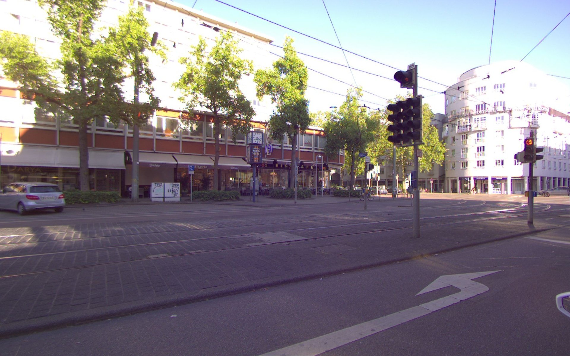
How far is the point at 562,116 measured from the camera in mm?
63580

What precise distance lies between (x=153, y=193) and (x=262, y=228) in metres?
16.5

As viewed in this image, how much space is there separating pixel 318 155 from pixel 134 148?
18.5 metres

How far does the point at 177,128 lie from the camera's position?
27.2m

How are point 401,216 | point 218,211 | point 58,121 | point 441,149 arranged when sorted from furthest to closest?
point 441,149, point 58,121, point 218,211, point 401,216

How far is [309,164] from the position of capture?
37.9m

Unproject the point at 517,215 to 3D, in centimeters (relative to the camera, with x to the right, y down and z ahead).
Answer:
(1011, 147, 1281)

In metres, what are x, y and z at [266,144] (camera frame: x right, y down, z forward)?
(-2.28, -3.72, 31.79)

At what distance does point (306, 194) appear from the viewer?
28229 mm

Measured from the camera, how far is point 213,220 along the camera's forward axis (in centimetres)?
1041

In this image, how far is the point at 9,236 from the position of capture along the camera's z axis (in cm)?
710

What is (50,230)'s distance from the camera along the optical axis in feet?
26.4

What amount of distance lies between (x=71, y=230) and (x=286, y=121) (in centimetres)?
2726

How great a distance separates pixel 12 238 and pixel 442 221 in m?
12.7

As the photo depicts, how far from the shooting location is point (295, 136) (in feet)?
114

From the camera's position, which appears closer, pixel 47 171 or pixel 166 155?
pixel 166 155

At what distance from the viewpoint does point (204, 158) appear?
27.2 metres

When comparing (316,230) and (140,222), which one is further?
(140,222)

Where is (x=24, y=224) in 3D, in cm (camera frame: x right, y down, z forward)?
(-890, 144, 992)

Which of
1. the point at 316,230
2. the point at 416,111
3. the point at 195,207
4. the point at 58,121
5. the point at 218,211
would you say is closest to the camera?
the point at 416,111

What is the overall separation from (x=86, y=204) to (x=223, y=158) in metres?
12.7

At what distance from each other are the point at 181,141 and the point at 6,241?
2154cm

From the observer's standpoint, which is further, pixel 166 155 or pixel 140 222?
pixel 166 155
